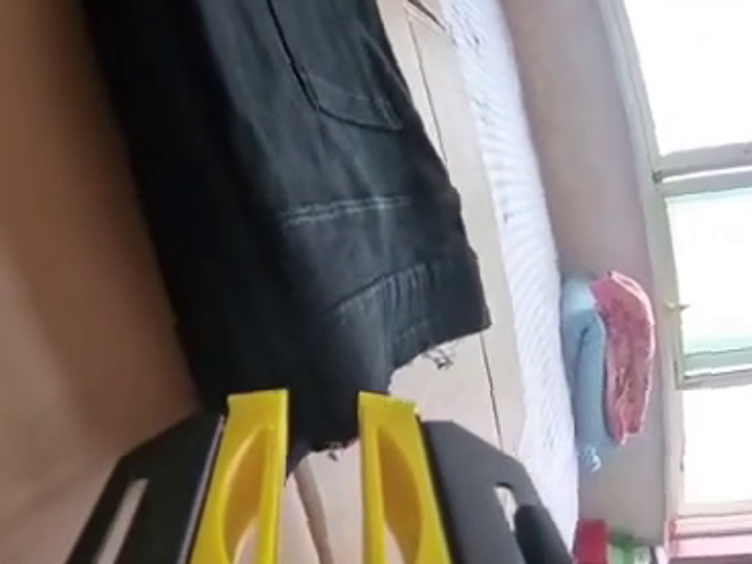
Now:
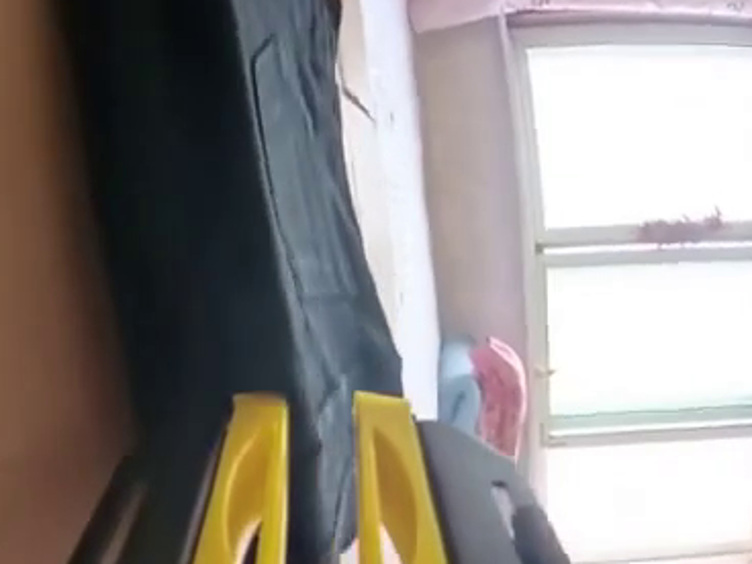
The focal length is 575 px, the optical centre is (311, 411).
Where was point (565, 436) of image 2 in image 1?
[700, 375]
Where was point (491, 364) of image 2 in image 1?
[615, 298]
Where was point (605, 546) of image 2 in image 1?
[748, 493]
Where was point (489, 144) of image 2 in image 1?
[589, 70]
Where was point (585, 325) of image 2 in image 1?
[712, 255]
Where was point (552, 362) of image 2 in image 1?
[682, 297]
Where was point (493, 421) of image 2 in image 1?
[621, 358]
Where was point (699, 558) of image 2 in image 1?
out of view
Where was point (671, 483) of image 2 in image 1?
out of view
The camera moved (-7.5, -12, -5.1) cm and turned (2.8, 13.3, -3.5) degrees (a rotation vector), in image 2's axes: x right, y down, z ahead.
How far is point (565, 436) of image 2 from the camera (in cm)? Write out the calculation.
Same point in image 1: (700, 375)
Lens distortion: too large to triangulate
Depth by eye ≈ 452.8 cm
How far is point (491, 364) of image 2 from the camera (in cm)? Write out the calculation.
Same point in image 1: (615, 298)
Lens distortion: too large to triangulate
Depth by eye ≈ 343.1 cm
